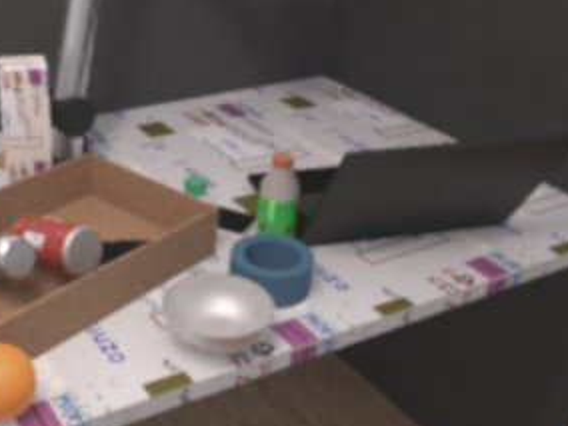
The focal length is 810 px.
d(the laptop seen at (x=423, y=189), the bottle seen at (x=279, y=197))	7.7in
farthest of the bowl seen at (x=217, y=313) and pixel (x=335, y=231)	Pixel (x=335, y=231)
the bottle seen at (x=279, y=197) depth	44.4in
the laptop seen at (x=423, y=189) camera distance	44.9in
pixel (x=211, y=311) depth estimate	39.8in
distance from camera to pixel (x=413, y=169)	42.8in
